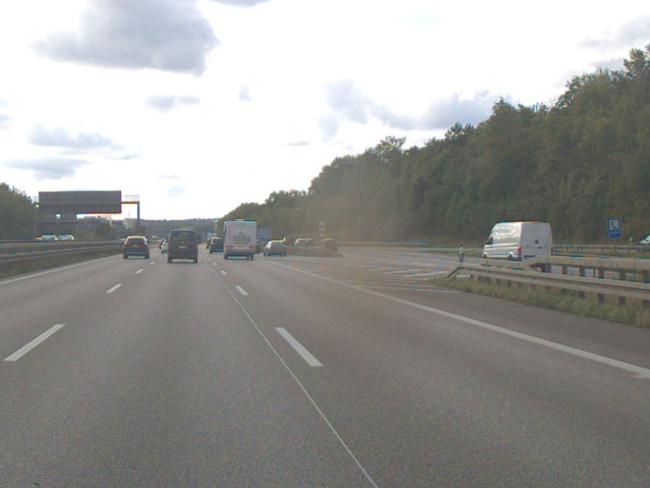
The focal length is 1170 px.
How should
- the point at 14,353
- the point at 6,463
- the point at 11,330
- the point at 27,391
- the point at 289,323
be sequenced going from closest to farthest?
the point at 6,463
the point at 27,391
the point at 14,353
the point at 11,330
the point at 289,323

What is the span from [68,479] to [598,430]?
4.59 m

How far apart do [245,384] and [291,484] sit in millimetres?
5097

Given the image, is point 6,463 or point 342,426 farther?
point 342,426

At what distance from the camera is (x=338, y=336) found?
18.7 metres

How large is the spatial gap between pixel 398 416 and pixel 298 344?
6.73 metres

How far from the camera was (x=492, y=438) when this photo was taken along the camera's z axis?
9.32 meters

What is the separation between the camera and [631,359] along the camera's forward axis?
1583 cm

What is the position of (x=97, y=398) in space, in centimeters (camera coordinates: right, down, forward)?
(-216, 140, 1096)

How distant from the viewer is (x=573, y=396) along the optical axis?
39.1 ft

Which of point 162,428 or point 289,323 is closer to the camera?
point 162,428

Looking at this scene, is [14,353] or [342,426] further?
[14,353]

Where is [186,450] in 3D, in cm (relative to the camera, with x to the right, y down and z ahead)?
(-101, 143, 847)

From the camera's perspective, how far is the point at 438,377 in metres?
13.3

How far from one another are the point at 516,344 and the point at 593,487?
10.5 m

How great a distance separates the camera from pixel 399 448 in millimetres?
8721

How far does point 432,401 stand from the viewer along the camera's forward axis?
11.2m

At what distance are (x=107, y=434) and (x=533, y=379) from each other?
5.81 m

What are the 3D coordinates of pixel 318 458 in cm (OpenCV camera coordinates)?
(-5, 145, 833)

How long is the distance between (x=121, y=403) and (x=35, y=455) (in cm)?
274

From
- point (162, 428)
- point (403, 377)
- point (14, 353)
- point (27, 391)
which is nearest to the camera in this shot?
point (162, 428)

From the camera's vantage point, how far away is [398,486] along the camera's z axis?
736 cm

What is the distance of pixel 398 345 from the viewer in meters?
17.1
